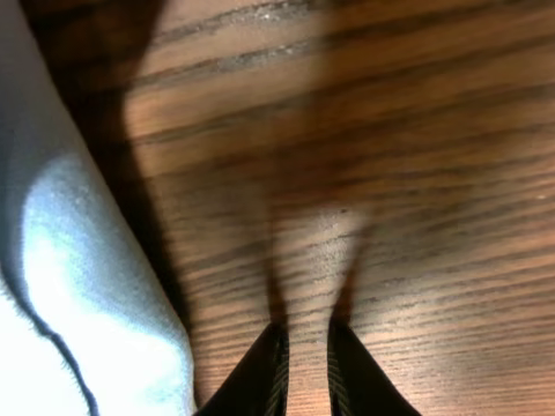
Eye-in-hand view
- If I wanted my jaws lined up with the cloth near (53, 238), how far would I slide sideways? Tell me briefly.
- Probably 5.1 centimeters to the left.
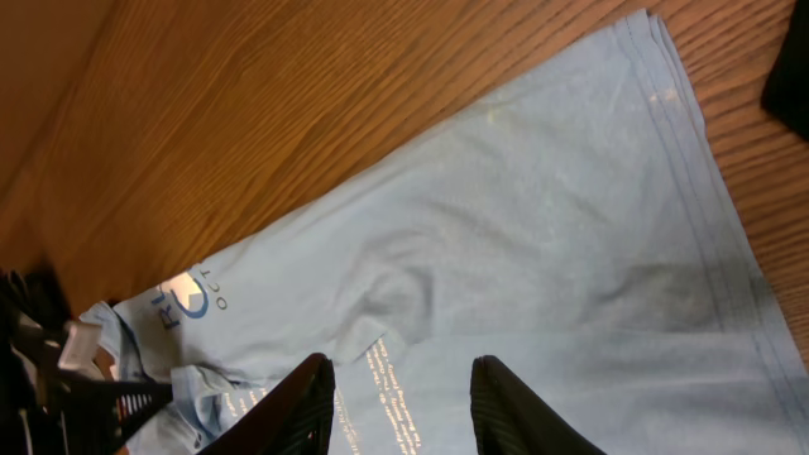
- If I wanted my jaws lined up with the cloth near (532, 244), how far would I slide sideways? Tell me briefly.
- Probably 8.3 centimeters to the right.
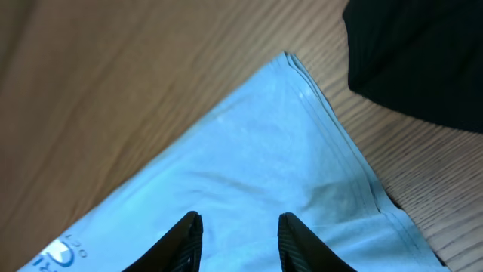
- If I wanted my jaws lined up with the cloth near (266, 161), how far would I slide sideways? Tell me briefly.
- Probably 2.8 centimeters to the right.
